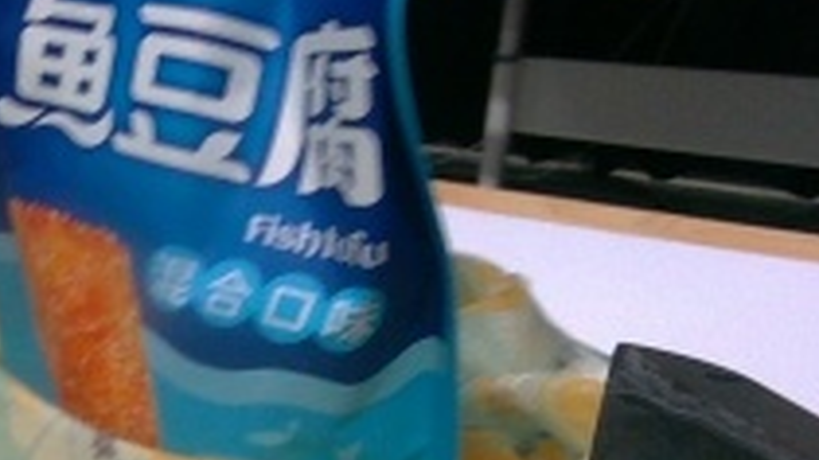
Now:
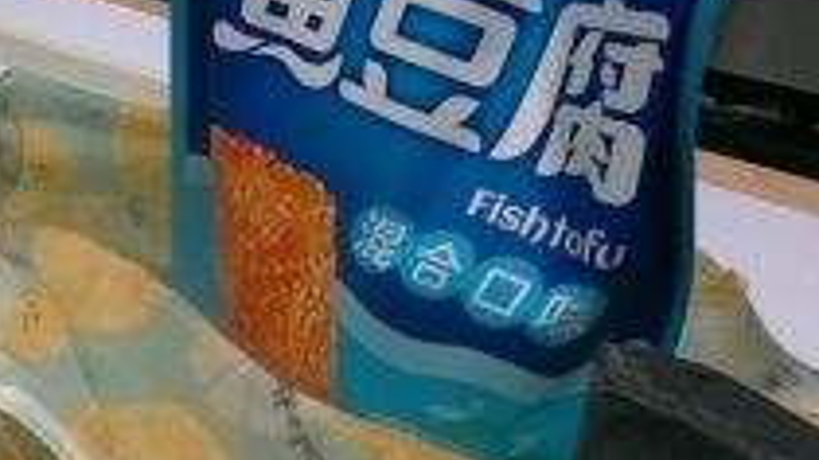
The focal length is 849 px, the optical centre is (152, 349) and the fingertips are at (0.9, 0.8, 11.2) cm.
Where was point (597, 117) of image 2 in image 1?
[335, 130]
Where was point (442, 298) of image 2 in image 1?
[237, 323]
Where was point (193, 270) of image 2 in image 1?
[20, 349]
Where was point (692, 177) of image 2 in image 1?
[427, 171]
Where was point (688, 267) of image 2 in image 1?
[444, 251]
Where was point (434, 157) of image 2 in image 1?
[208, 192]
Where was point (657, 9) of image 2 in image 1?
[361, 22]
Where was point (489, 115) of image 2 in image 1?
[250, 146]
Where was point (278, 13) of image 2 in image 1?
[51, 84]
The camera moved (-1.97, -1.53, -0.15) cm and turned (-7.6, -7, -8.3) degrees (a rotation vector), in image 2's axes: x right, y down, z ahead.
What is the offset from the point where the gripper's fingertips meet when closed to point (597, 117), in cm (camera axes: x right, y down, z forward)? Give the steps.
Match in image 1: (335, 130)
Lens distortion: small
Without the rotation = (335, 130) rotated by (7.6, 7, 8.3) degrees = (499, 34)
Shift in x = 499 − 597 = -98 px
Pixels from centre = 499 − 152 = 347 px
Depth = (focal length × move right − pixels from centre × move ahead) ÷ shift = (849 × (-1.97) − 347 × (-0.15)) ÷ (-98) = (-1672.53 − (-52.05)) ÷ (-98) = -1620.48 ÷ (-98) = 16.5 cm
Right of the camera = (x − centre x) × depth ÷ focal length = (597 − 152) × 16.5 ÷ 849 = 8.6 cm
Down from the camera = (y − centre y) × depth ÷ focal length = (117 − 349) × 16.5 ÷ 849 = -4.5 cm
From the fingertips = (right, down, depth) − fingertips = (8.6, -4.5, 16.5) − (0.9, 0.8, 11.2) = (7.7, -5.3, 5.3) cm
Is that point where the fingertips would close? no
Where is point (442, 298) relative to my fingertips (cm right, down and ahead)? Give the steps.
Match in image 1: (237, 323)
Lens distortion: small
Without the rotation = (237, 323) rotated by (7.6, 7, 8.3) degrees = (356, 228)
Shift in x = 356 − 442 = -86 px
Pixels from centre = 356 − 152 = 204 px
Depth = (focal length × move right − pixels from centre × move ahead) ÷ shift = (849 × (-1.97) − 204 × (-0.15)) ÷ (-86) = (-1672.53 − (-30.6)) ÷ (-86) = -1641.93 ÷ (-86) = 19.1 cm
Right of the camera = (x − centre x) × depth ÷ focal length = (442 − 152) × 19.1 ÷ 849 = 6.5 cm
Down from the camera = (y − centre y) × depth ÷ focal length = (298 − 349) × 19.1 ÷ 849 = -1.1 cm
From the fingertips = (right, down, depth) − fingertips = (6.5, -1.1, 19.1) − (0.9, 0.8, 11.2) = (5.6, -1.9, 7.9) cm
Is that point where the fingertips would close? no
